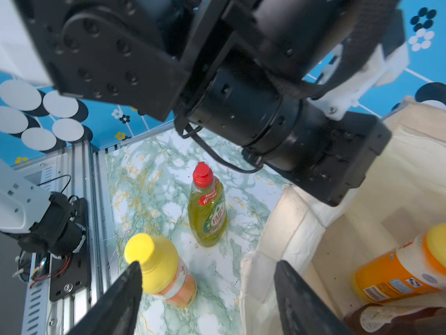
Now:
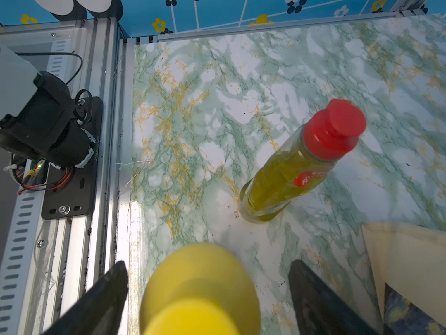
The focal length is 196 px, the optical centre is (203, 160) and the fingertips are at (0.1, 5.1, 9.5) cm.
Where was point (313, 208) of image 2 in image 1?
[245, 223]
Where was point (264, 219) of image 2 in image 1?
[211, 240]
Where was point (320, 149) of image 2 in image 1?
[200, 183]
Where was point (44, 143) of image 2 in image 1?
[54, 236]
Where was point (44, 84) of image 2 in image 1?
[54, 199]
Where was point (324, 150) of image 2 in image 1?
[202, 183]
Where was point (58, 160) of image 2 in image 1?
[60, 249]
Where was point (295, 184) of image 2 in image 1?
[200, 204]
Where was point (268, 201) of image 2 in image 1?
[200, 223]
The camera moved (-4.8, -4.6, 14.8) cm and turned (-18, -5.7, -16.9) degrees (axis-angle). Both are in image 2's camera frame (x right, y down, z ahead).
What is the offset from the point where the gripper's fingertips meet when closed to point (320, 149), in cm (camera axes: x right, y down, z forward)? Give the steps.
Same point in image 1: (200, 183)
Lens distortion: small
With the camera's turn undone = (200, 183) rotated by (18, 5.7, 16.9) degrees = (222, 123)
Shift in x = 222 - 320 = -98 px
Pixels from centre = 222 - 203 = 19 px
Depth = (focal length × move right - pixels from centre × move ahead) / shift = (196 × (-4.8) - 19 × 14.8) / (-98) = (-940.8 - 281.2) / (-98) = -1222 / (-98) = 12.5 cm
Right of the camera = (x - centre x) × depth / focal length = (320 - 203) × 12.5 / 196 = 7.5 cm
Down from the camera = (y - centre y) × depth / focal length = (149 - 160) × 12.5 / 196 = -0.7 cm
From the fingertips = (right, down, depth) - fingertips = (7.5, -0.7, 12.5) - (0.1, 5.1, 9.5) = (7.4, -5.8, 3.0) cm
If I closed now, would that point be between the fingertips? no
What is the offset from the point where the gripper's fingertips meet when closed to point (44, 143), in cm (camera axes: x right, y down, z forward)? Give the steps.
Same point in image 1: (54, 236)
Lens distortion: small
With the camera's turn undone = (54, 236) rotated by (18, 5.7, 16.9) degrees = (82, 131)
Shift in x = 82 - 44 = 38 px
Pixels from centre = 82 - 203 = -121 px
Depth = (focal length × move right - pixels from centre × move ahead) / shift = (196 × (-4.8) - (-121) × 14.8) / 38 = (-940.8 - (-1790.8)) / 38 = 850 / 38 = 22.4 cm
Right of the camera ≈ -18.3 cm
Down from the camera ≈ -1.7 cm
From the fingertips = (right, down, depth) - fingertips = (-18.3, -1.7, 22.4) - (0.1, 5.1, 9.5) = (-18.4, -6.8, 12.9) cm
If I closed now, would that point be between the fingertips? no
